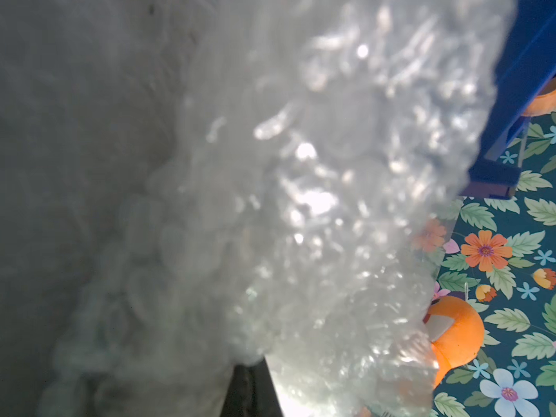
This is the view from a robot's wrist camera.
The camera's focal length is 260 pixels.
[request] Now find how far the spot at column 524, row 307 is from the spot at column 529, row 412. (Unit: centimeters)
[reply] 19.5 cm.
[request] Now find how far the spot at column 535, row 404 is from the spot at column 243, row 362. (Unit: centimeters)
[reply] 78.0 cm.
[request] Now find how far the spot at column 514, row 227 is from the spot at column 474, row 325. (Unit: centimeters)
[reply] 26.9 cm.
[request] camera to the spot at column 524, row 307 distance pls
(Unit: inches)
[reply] 23.2 in.
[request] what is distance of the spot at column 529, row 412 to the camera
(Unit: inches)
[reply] 22.1 in.
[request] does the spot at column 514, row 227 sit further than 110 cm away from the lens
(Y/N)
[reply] N.
